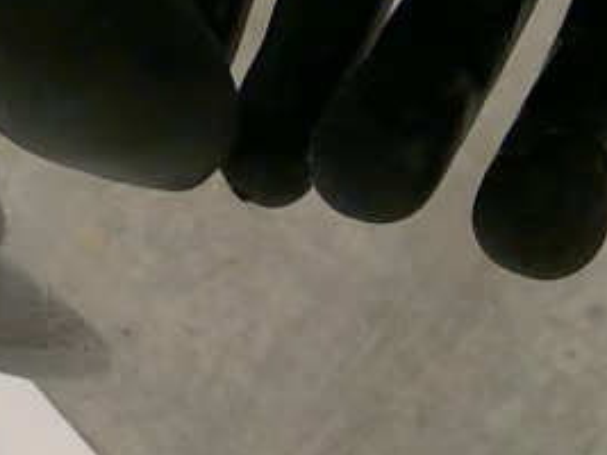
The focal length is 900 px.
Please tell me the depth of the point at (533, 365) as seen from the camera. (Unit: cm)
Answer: 65.3 centimeters
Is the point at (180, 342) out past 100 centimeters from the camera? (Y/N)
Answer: N
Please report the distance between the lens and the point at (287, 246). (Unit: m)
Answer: 0.762 meters
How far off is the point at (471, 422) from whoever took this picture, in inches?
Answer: 26.0 inches
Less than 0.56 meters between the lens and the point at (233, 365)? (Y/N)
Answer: N
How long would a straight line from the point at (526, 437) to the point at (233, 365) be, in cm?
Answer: 25.0 centimeters
